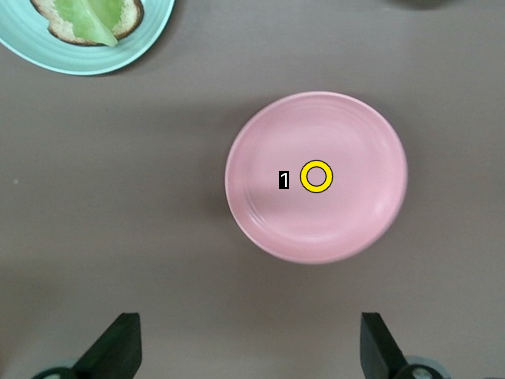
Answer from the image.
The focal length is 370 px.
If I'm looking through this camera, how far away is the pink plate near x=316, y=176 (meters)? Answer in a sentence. The camera sees the pink plate near x=316, y=176 at a depth of 0.428 meters.
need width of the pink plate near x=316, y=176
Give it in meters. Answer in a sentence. The pink plate near x=316, y=176 is approximately 0.199 meters in width.
